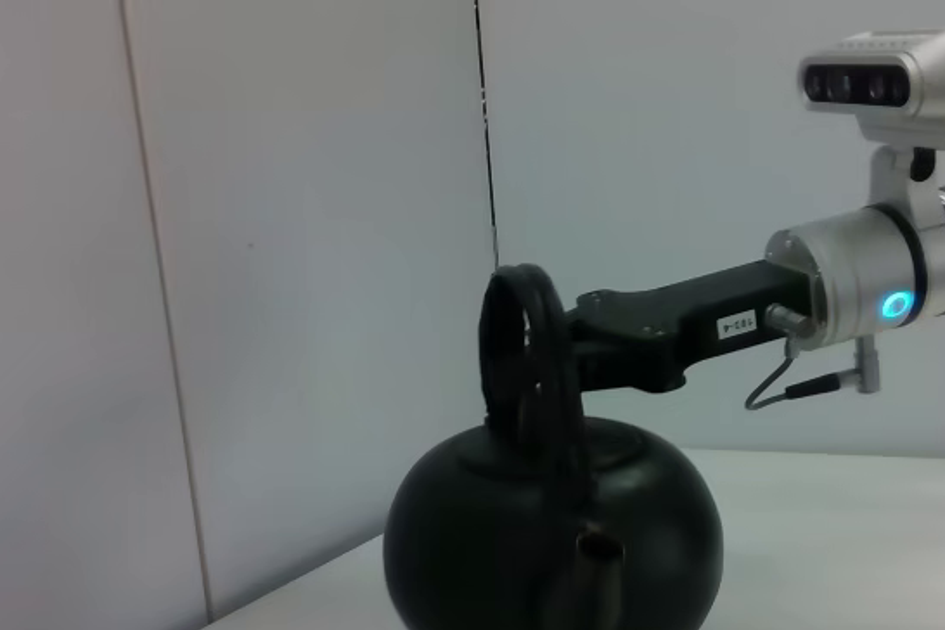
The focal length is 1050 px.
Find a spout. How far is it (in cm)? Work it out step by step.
Location: (582, 613)
Edge pixels: (556, 579), (622, 612)
Size in pixels = √((622 − 556)² + (612 − 579)²) = 74 px
Real size ≈ 2.5 cm
Depth = focal length × real size ÷ size in pixels = 1050 × 2.5 ÷ 74 = 35.5 cm
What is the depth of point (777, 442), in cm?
88.6
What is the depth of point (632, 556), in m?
0.356
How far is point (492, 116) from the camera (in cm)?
91.4
